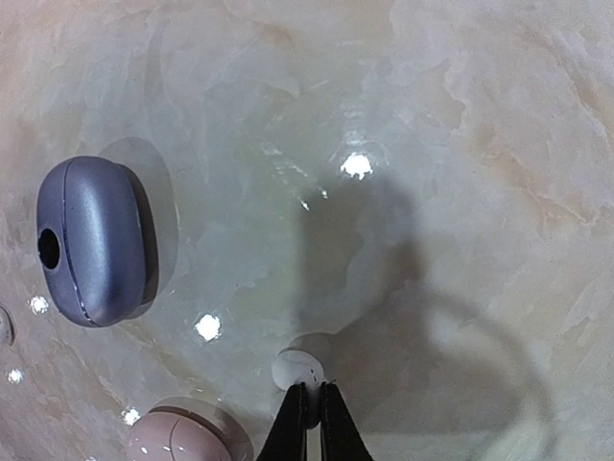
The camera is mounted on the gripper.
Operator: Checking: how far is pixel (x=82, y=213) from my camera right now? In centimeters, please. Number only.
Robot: 8.9
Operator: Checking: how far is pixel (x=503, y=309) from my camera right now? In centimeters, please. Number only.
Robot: 9.7
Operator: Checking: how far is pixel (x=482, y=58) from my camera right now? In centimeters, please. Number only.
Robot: 9.2
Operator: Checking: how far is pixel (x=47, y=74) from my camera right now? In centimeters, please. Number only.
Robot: 11.9
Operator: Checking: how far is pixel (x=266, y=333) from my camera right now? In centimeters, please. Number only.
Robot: 11.0
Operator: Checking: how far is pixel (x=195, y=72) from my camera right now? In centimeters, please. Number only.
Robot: 10.7
